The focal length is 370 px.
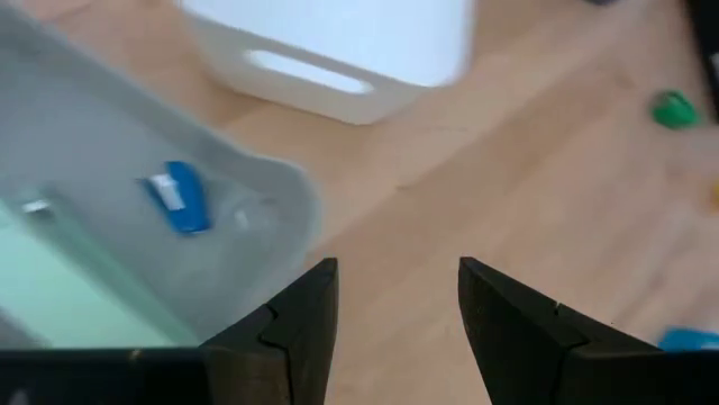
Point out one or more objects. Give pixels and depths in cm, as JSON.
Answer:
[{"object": "blue stapler", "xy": [180, 203], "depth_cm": 18.8}]

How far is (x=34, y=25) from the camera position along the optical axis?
195 mm

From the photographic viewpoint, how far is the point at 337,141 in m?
0.24

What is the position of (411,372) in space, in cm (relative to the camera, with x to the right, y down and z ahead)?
(3.2, 10.9, 23.8)

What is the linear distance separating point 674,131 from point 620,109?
0.07 meters

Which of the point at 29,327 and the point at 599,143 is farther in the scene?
the point at 599,143

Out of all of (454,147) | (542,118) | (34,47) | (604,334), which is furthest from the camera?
(542,118)

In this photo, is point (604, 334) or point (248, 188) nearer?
point (604, 334)

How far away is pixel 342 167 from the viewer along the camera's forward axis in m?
0.24

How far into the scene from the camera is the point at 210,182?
0.21m

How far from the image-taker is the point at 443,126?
0.27m

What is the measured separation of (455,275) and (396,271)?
4.5 cm

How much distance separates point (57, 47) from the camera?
0.20 meters

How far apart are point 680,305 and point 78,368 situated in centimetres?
42.7

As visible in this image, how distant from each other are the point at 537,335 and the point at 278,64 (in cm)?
16.0

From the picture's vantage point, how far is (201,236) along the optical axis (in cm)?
20.7

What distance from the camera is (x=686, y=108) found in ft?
1.07

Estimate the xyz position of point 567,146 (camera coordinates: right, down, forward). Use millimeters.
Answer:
(171, -50, 301)
